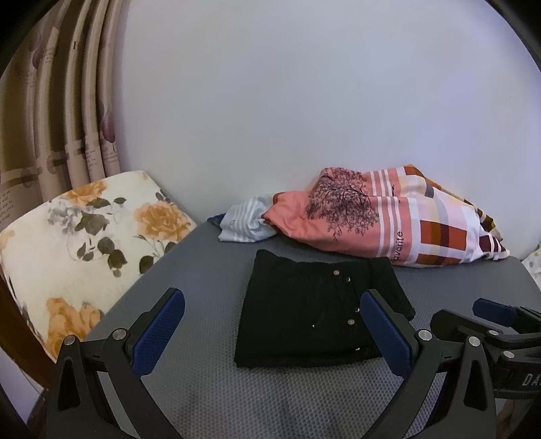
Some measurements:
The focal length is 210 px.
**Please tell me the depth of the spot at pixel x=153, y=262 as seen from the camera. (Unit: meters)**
0.445

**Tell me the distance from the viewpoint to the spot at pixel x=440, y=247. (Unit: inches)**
13.9

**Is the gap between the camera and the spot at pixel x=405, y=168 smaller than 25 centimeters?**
no

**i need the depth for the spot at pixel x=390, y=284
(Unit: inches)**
11.5

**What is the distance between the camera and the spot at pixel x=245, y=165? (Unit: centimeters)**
59.6

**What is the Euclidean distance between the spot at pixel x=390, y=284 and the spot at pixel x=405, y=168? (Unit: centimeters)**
33.8

